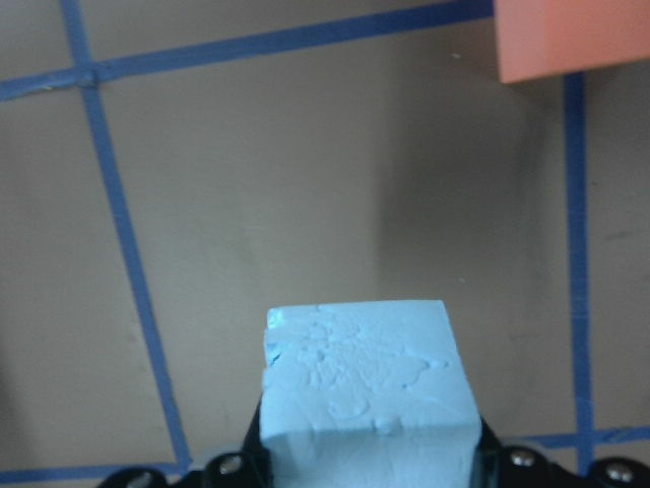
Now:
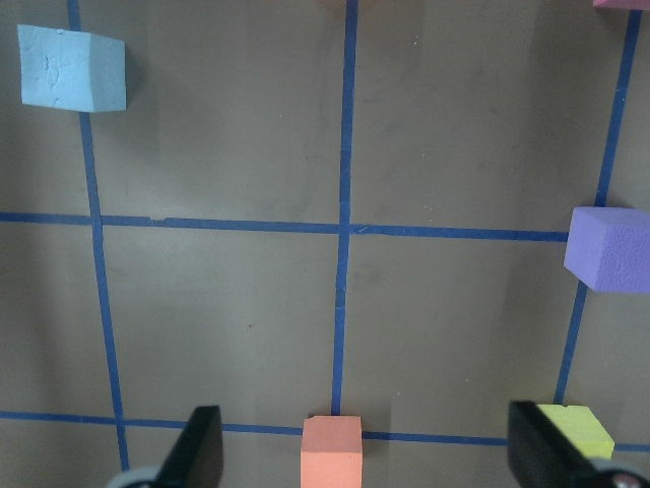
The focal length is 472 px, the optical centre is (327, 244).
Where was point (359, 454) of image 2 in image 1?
out of view
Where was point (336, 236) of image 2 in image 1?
[573, 450]
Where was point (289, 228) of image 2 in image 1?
hidden
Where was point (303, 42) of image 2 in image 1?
[492, 163]
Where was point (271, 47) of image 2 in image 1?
[439, 180]
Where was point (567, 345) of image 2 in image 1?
out of view
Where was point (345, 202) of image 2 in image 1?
[585, 399]
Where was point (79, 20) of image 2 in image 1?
[125, 189]
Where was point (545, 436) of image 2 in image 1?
on the gripper
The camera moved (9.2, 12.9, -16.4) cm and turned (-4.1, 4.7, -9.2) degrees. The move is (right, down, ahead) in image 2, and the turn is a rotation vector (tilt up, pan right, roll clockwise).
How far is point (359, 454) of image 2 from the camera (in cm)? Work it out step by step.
Same point in image 1: out of view, so can't triangulate
Depth ~ 46.3 cm
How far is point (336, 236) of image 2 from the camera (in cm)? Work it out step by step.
Same point in image 1: (573, 450)
Lens distortion: small
With the camera's turn undone = (573, 450) rotated by (4.1, -4.7, 9.2) degrees = (489, 436)
Parallax in y = 436 - 236 = 200 px
Pixels from centre = 436 - 244 = 192 px
Depth = (focal length * move down - pixels from centre * move ahead) / parallax = (472 * 12.9 - 192 * (-16.4)) / 200 = (6088.8 - (-3148.8)) / 200 = 9237.6 / 200 = 46.2 cm
